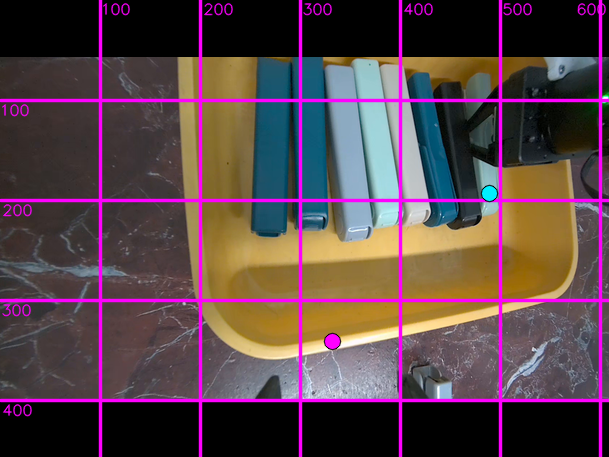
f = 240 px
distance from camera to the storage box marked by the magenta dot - 16.1 cm
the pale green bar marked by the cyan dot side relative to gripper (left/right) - Right
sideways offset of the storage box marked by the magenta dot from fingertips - Left 0.5 cm
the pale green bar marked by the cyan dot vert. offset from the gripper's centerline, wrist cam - Up 2.0 cm
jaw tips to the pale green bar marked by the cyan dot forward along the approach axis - 19.1 cm
